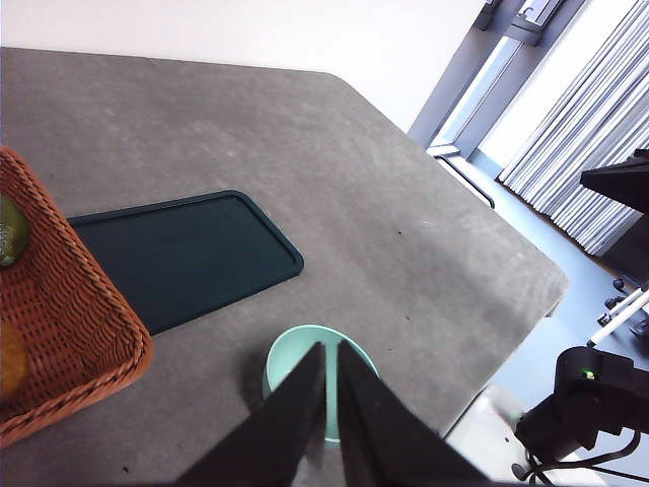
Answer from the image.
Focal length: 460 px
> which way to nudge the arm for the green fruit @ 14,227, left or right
left
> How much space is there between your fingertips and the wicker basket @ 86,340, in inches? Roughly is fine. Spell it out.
thirteen inches
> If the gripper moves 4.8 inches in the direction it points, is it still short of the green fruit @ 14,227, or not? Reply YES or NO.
YES
